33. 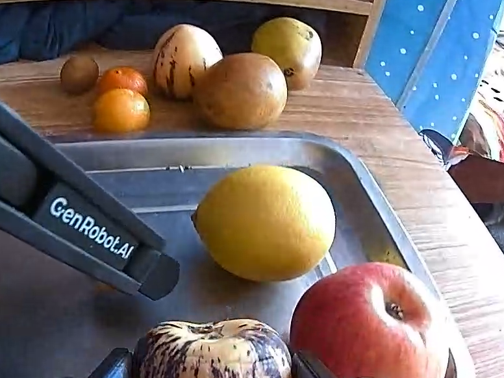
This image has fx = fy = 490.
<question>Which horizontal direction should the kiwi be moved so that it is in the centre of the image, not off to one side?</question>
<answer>Right</answer>
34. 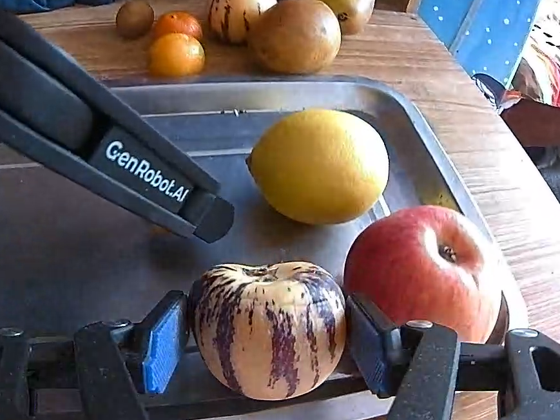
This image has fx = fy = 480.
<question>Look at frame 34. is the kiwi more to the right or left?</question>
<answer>Left</answer>
